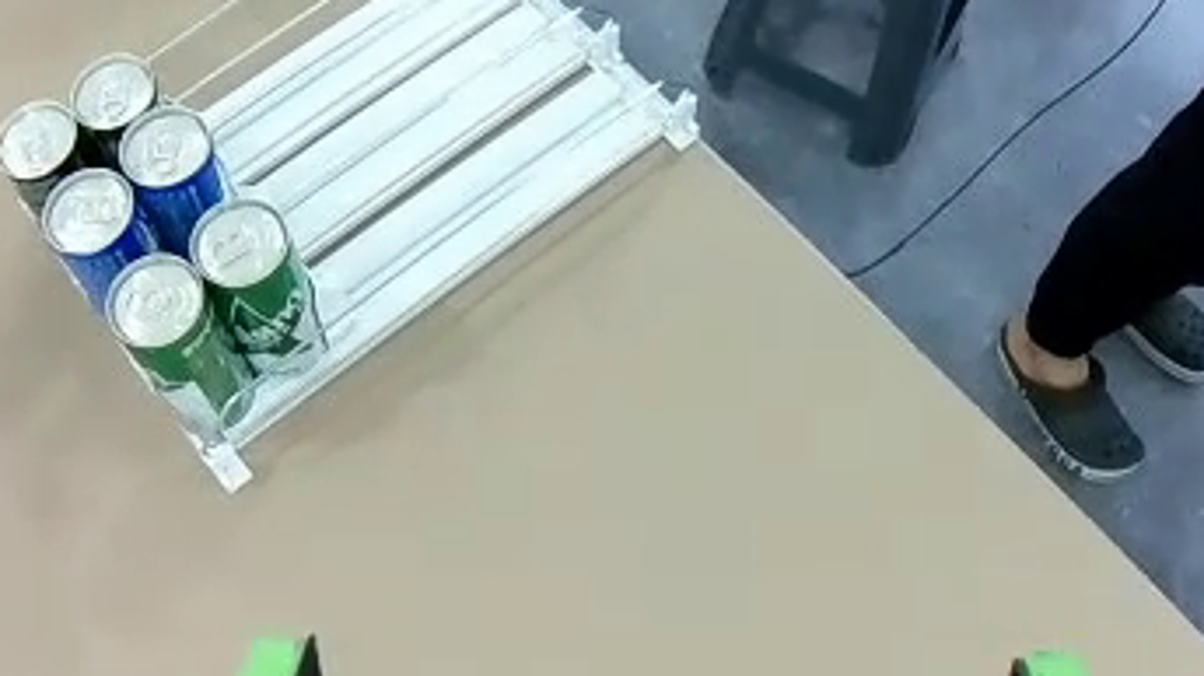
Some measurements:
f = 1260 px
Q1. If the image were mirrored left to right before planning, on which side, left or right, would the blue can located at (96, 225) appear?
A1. right

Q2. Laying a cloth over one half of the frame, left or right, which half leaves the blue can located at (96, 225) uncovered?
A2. right

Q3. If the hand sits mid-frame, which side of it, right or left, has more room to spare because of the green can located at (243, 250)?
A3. right

